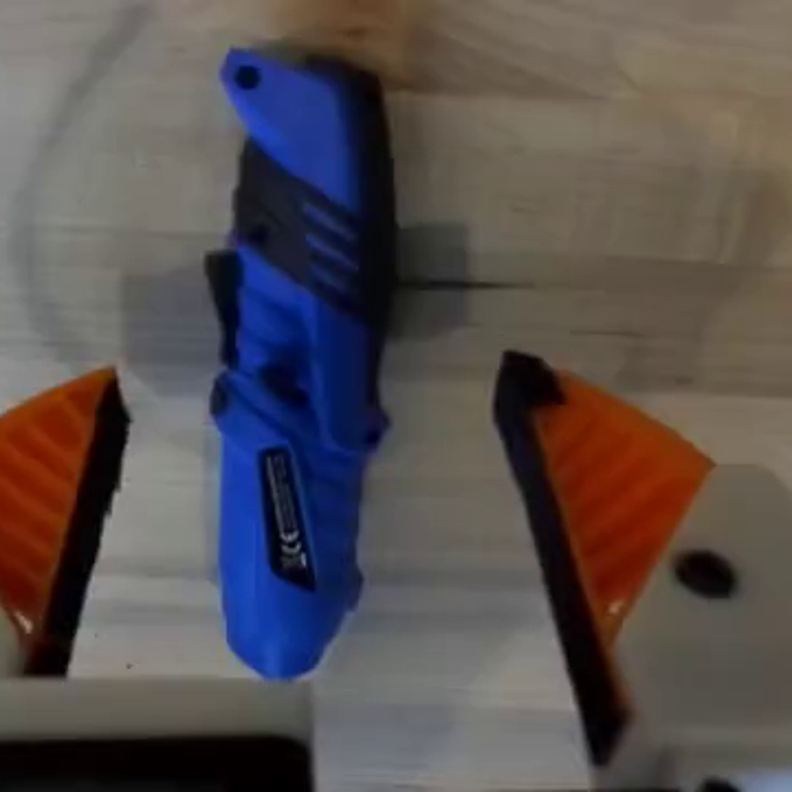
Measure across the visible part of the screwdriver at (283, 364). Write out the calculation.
True size ≈ 4.7 cm
Edge pixels: (224, 362), (380, 368)
Size in pixels = √((380 − 224)² + (368 − 362)²) = 156 px
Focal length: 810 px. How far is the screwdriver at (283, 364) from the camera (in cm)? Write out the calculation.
Distance from the camera = focal length × true size ÷ size in pixels = 810 × 4.7 ÷ 156 = 24.4 cm
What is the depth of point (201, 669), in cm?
32.9
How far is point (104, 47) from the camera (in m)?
0.25
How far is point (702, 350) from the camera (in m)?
0.29
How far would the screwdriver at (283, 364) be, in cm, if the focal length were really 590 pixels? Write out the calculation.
Distance from the camera = focal length × true size ÷ size in pixels = 590 × 4.7 ÷ 156 = 17.8 cm
